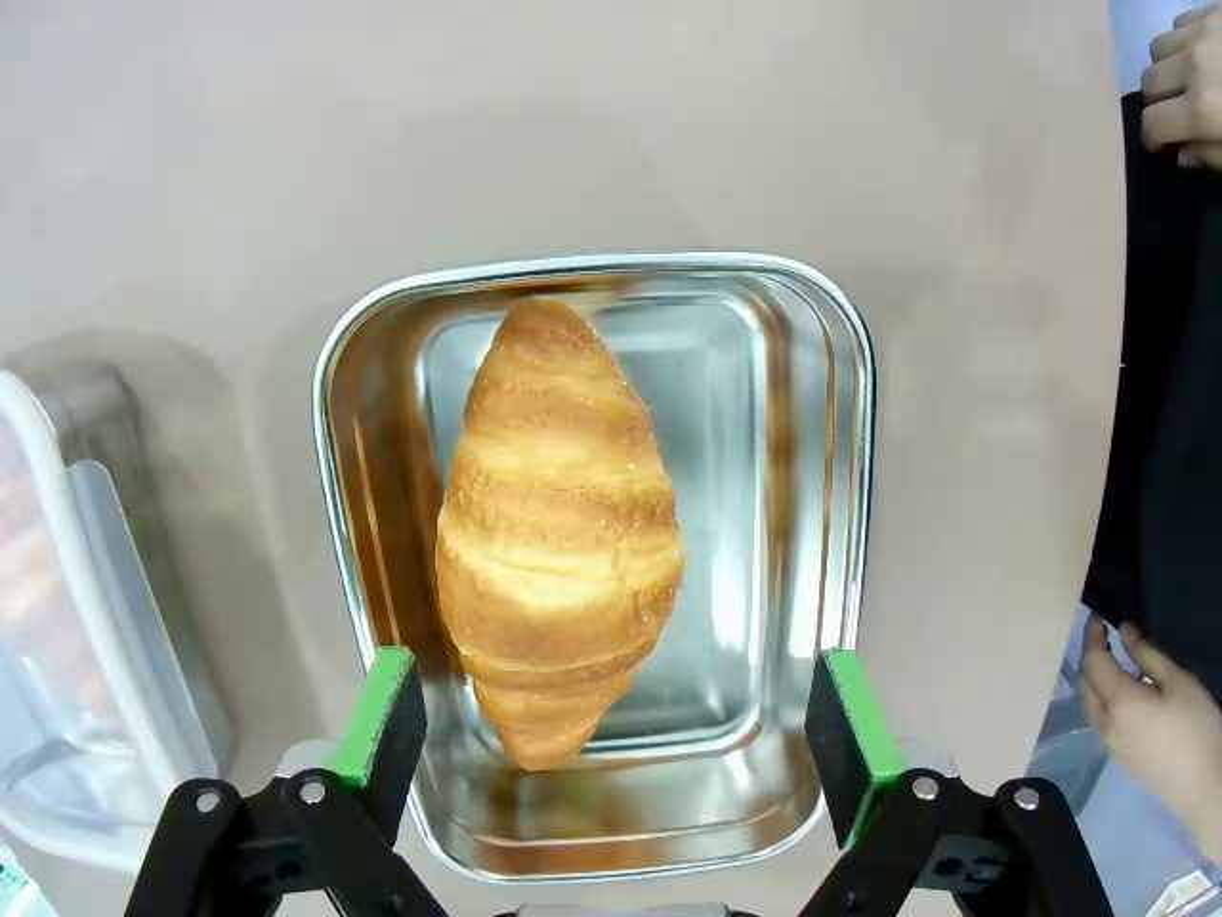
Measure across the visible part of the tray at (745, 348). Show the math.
Real size ≈ 12.9 cm
Opposite edges: (343, 578), (864, 554)
Size in the image = sqrt((864 - 343)^2 + (578 - 554)^2) = 522 px
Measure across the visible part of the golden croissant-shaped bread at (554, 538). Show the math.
Real size ≈ 6.5 cm
Opposite edges: (442, 512), (682, 568)
Size in the image = sqrt((682 - 442)^2 + (568 - 512)^2) = 246 px
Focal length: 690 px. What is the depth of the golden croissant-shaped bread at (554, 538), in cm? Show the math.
Depth = focal length * real size / size in the image = 690 * 6.5 / 246 = 18.2 cm
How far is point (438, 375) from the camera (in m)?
0.199
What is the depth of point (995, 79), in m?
0.176
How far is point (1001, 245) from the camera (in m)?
0.194
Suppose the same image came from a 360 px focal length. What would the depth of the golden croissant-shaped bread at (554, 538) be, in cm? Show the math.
Depth = focal length * real size / size in the image = 360 * 6.5 / 246 = 9.5 cm
